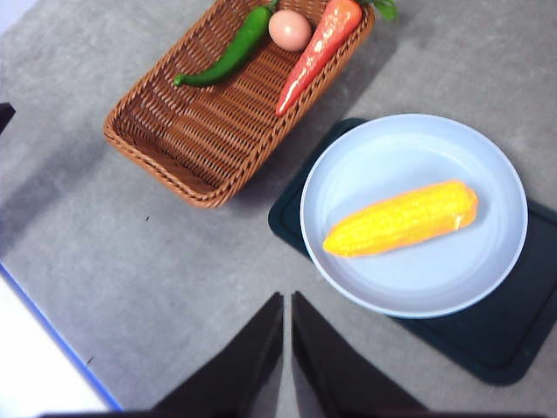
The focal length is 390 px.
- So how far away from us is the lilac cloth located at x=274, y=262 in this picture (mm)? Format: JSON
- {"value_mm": null}
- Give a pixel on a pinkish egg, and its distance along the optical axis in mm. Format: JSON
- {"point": [290, 30], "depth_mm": 461}
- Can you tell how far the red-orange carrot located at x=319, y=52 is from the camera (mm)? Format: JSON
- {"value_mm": 418}
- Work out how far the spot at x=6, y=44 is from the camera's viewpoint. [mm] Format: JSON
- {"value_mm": 667}
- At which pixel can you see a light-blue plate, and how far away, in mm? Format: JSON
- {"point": [384, 152], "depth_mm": 411}
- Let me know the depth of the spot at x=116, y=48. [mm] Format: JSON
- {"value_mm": 594}
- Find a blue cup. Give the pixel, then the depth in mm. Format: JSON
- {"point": null, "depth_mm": null}
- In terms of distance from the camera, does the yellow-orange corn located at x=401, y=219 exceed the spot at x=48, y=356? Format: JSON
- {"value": false}
